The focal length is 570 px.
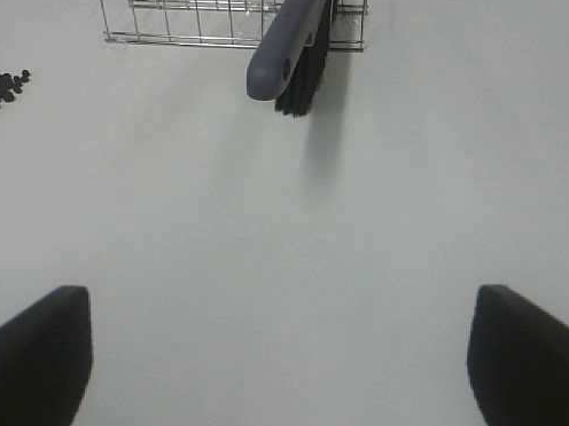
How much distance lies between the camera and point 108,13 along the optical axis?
0.694 meters

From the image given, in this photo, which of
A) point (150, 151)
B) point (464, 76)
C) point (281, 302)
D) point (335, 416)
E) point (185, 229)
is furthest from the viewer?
point (464, 76)

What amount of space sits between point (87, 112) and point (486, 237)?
38.8 cm

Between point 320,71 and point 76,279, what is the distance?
1.045ft

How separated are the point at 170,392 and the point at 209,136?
247 millimetres

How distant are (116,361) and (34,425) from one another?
0.306 metres

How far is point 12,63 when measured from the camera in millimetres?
625

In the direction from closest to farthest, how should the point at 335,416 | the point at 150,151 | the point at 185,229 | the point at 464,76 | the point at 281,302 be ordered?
the point at 335,416
the point at 281,302
the point at 185,229
the point at 150,151
the point at 464,76

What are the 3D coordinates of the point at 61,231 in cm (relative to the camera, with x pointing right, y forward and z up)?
(-17.8, 46.2, -1.5)

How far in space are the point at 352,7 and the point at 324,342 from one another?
0.454 meters

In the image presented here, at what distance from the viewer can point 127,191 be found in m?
0.490

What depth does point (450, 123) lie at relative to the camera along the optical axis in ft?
1.774

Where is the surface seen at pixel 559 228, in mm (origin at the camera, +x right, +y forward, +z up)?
(214, 454, -12)

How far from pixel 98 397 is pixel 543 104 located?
46.7cm

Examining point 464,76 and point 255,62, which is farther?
point 464,76

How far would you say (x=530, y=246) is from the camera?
0.442m

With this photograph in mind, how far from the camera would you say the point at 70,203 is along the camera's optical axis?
1.583 ft

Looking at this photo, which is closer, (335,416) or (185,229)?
(335,416)

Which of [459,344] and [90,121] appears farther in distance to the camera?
[90,121]

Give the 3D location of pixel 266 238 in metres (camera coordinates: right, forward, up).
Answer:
(-0.014, 0.453, -0.020)

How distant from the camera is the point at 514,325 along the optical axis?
4.09 inches

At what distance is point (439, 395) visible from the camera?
36.8 cm

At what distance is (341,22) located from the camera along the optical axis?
0.669 meters
